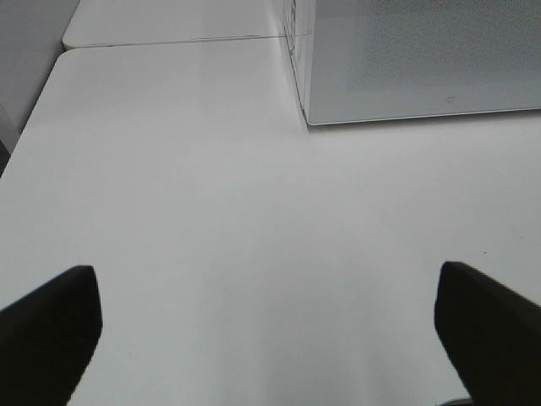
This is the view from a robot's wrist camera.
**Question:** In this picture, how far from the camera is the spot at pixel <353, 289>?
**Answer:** 30.3 centimetres

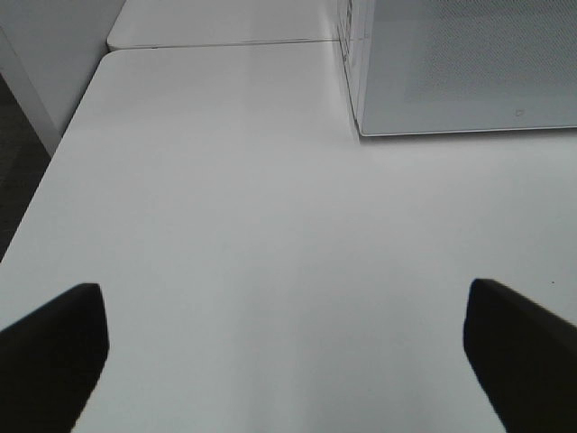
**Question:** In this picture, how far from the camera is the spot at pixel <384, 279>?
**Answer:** 38.9 centimetres

